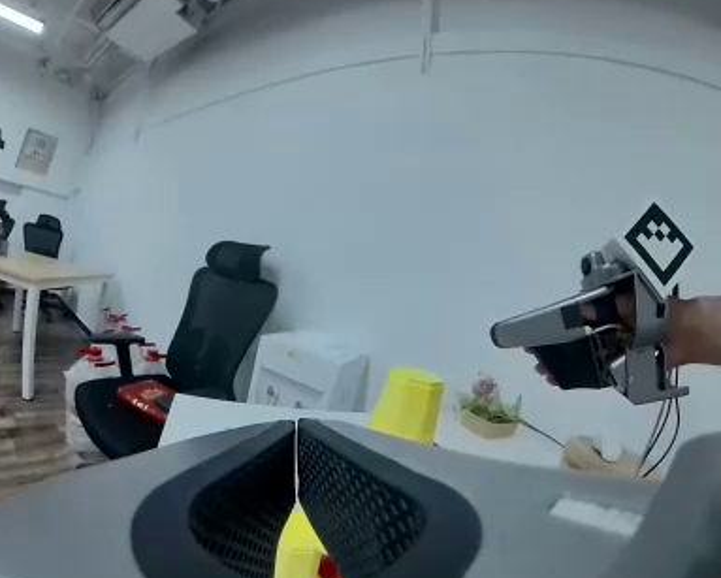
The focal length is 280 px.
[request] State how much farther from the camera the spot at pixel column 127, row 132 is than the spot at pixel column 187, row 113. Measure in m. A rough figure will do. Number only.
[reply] 0.4
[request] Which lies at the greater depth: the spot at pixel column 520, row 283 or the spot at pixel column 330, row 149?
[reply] spot at pixel column 330, row 149
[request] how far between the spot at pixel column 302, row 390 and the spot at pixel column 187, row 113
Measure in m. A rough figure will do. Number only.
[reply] 2.2
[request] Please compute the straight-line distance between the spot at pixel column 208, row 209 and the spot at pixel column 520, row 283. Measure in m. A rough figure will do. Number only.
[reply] 1.6
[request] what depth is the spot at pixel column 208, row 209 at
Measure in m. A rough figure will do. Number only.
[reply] 1.5
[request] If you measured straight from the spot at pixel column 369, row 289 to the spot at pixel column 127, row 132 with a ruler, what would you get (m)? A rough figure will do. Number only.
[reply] 3.1
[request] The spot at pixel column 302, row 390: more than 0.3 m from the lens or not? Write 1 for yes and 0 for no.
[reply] 1
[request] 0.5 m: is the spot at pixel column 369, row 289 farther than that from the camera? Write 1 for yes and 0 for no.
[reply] 1
